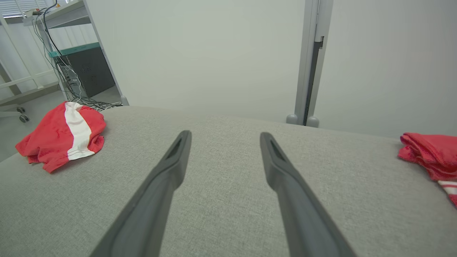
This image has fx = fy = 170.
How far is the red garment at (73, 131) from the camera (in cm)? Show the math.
Actual span ≈ 15.9 cm
Edge pixels: (43, 162), (94, 110)
Span in the image = √((94 - 43)² + (162 - 110)²) = 73 px
Distance from the camera = focal length · actual span / span in the image = 170 · 15.9 / 73 = 37.0 cm
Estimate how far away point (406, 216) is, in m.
0.17
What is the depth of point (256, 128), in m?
0.37
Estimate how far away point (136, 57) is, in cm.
83.5
